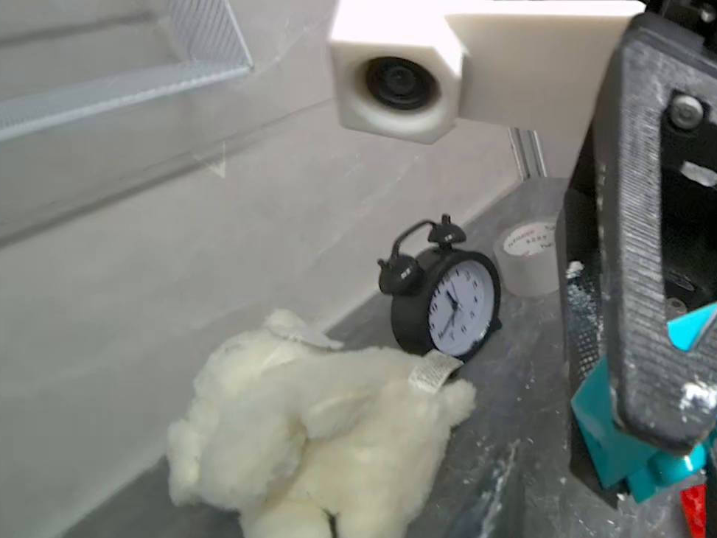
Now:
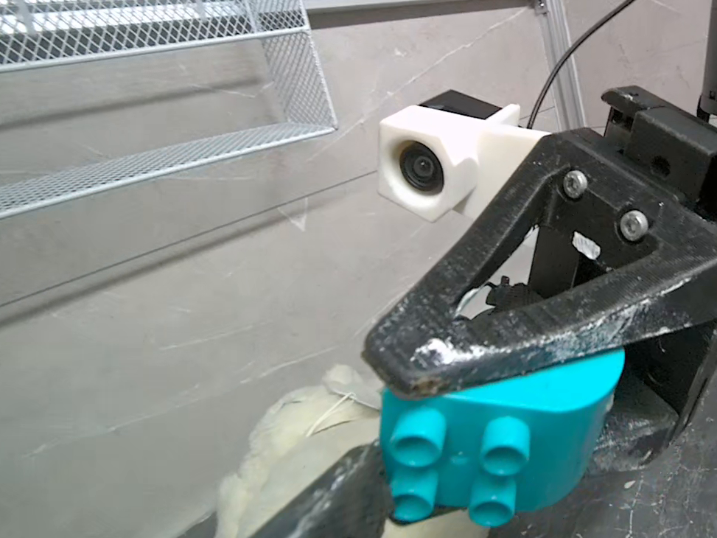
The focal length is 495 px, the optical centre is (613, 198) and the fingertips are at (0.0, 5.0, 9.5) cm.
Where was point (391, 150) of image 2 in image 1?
[353, 73]
